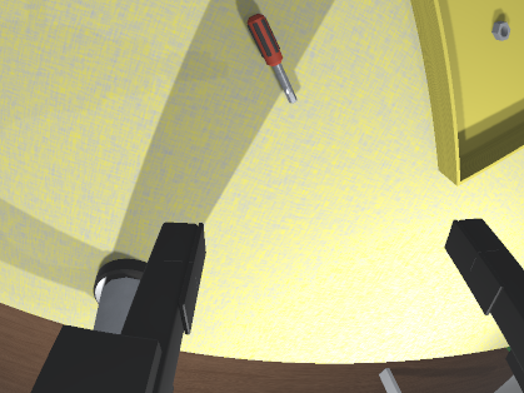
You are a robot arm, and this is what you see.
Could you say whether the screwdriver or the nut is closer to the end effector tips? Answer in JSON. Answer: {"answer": "screwdriver"}
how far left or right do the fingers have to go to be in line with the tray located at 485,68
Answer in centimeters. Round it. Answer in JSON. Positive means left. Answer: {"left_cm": -22}
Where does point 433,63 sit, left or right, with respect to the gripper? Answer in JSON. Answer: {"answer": "right"}
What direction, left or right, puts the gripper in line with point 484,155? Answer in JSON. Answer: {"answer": "right"}
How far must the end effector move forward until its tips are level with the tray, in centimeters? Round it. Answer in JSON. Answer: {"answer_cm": 25}
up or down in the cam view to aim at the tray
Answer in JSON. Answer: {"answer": "up"}
